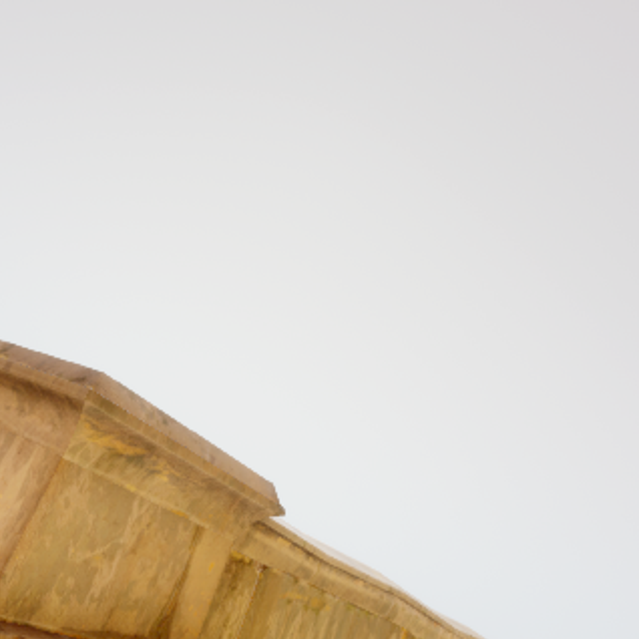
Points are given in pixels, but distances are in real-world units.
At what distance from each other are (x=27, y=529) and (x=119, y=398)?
0.73 feet

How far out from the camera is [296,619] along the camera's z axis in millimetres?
1869

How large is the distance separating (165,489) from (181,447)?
4.1 inches

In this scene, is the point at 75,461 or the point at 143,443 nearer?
the point at 75,461

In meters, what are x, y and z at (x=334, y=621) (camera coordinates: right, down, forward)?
(0.02, 0.84, 2.06)

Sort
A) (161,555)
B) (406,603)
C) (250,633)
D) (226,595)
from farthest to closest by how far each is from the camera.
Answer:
1. (406,603)
2. (250,633)
3. (226,595)
4. (161,555)

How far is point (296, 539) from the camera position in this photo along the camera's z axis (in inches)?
68.6

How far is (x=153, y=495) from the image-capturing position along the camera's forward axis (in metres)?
1.17

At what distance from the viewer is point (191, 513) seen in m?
1.27

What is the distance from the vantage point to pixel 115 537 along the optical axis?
3.65ft

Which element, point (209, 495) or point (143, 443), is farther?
point (209, 495)

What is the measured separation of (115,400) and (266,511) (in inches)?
20.6

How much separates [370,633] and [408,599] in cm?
21

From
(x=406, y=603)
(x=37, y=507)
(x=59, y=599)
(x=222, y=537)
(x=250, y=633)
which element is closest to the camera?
(x=37, y=507)

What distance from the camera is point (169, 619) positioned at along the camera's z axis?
1.27 metres

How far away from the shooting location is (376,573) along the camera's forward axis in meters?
2.35

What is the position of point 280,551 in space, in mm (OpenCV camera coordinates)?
(-118, 560, 1730)

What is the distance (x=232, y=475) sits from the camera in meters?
1.30

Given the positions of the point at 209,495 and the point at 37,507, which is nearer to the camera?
the point at 37,507

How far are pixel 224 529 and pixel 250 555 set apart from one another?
0.30 meters

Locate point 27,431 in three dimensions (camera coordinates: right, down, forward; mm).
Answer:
(-484, 180, 1041)

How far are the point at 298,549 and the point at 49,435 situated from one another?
957 millimetres

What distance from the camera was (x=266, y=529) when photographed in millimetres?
1652
